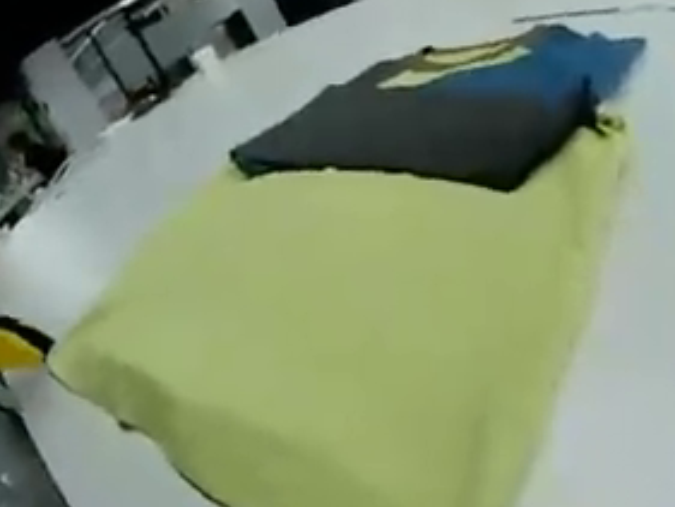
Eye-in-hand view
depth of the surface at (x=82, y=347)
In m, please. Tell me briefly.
The surface at (x=82, y=347) has a depth from the camera of 0.342 metres.
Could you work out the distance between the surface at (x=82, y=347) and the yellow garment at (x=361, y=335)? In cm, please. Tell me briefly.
From the surface at (x=82, y=347) to the yellow garment at (x=361, y=335) it is 24.8 centimetres.
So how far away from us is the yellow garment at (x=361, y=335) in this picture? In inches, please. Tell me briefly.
The range from the camera to the yellow garment at (x=361, y=335) is 7.8 inches.
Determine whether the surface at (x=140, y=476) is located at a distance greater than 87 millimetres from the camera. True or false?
True.
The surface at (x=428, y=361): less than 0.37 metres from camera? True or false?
True.
